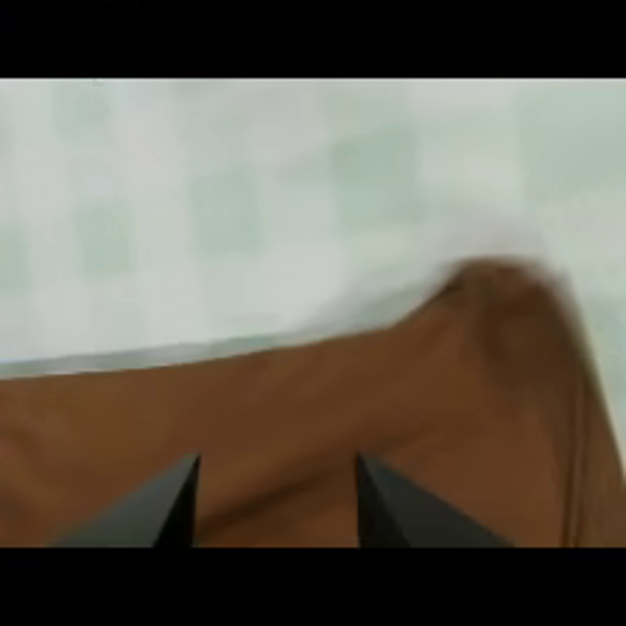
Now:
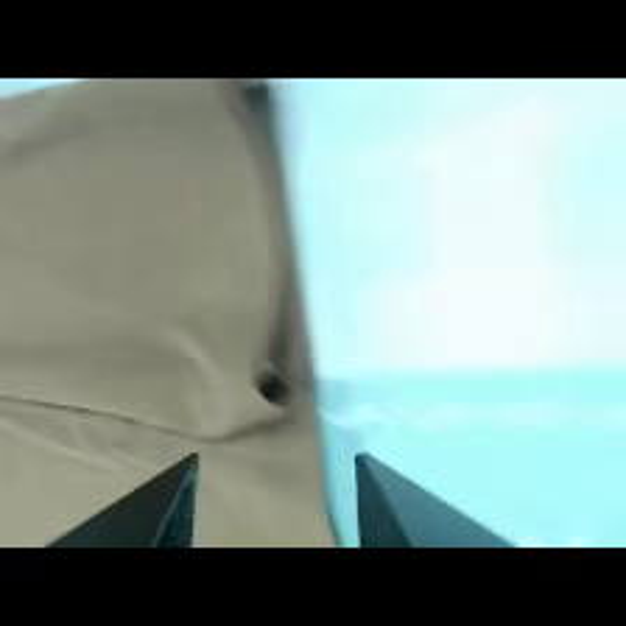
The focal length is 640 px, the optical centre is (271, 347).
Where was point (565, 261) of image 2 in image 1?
out of view
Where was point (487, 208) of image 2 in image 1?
out of view
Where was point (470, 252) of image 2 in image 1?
out of view
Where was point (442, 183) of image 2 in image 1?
out of view
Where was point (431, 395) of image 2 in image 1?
out of view
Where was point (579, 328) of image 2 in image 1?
out of view
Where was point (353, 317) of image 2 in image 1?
out of view
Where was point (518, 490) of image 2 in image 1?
out of view
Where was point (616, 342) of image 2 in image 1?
out of view
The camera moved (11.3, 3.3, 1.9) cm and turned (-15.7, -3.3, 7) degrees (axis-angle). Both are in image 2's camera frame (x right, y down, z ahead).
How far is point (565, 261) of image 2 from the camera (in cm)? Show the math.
In image 1: out of view, so can't triangulate
Depth by eye ≈ 21.6 cm
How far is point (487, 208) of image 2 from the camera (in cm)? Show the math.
In image 1: out of view, so can't triangulate
Depth by eye ≈ 22.1 cm
